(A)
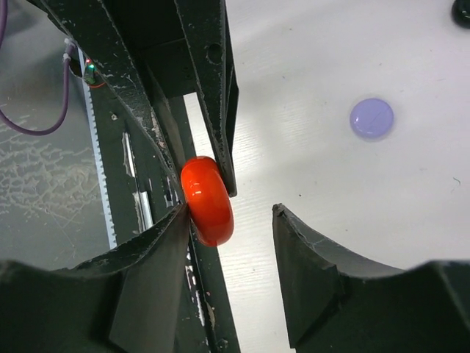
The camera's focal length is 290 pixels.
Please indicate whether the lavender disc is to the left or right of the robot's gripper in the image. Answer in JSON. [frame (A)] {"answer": "right"}
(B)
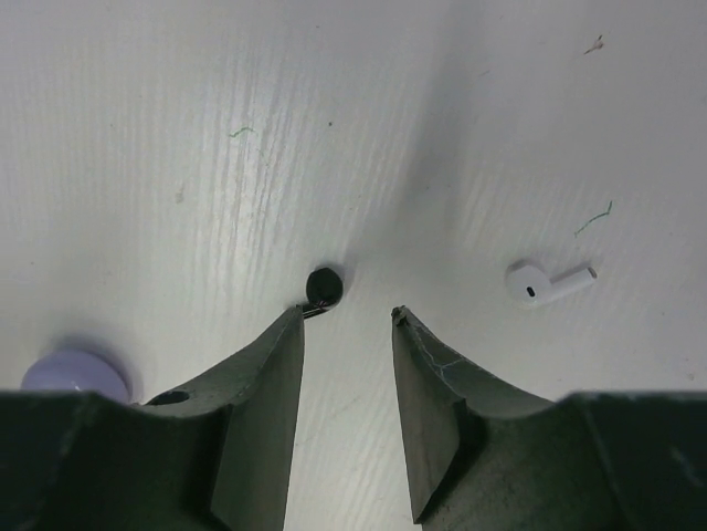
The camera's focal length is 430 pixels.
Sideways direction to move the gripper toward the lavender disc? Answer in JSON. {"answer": "left"}
